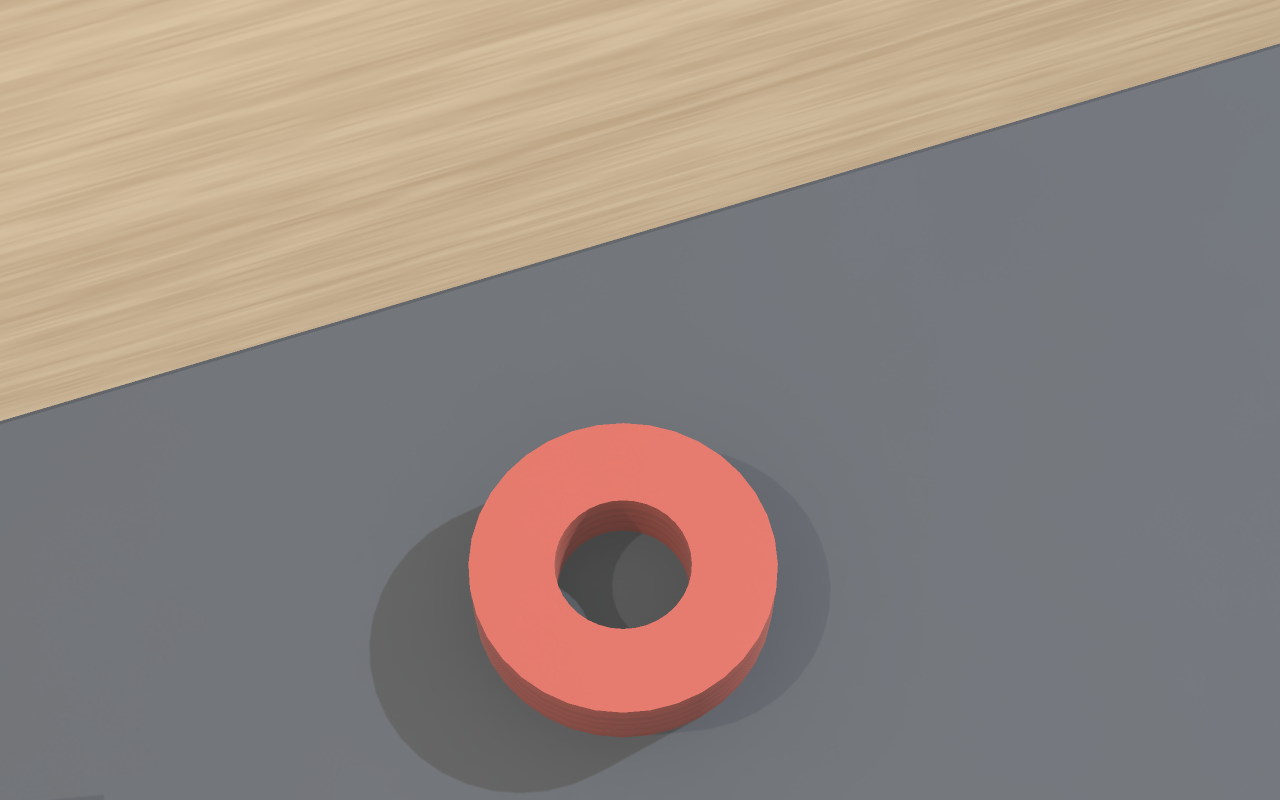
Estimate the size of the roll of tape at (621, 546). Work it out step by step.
True span ≈ 7.4 cm
Edge pixels: (611, 424), (637, 735)
Span in the image = √((637 − 611)² + (735 − 424)²) = 312 px
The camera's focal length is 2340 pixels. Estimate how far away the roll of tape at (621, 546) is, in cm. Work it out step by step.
Depth = focal length × true span / span in the image = 2340 × 7.4 / 312 = 55.5 cm
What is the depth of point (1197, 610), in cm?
56.1
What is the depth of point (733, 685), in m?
0.547
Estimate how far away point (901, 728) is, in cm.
54.8
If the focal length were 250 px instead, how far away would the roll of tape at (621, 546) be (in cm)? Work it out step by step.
Depth = focal length × true span / span in the image = 250 × 7.4 / 312 = 5.9 cm
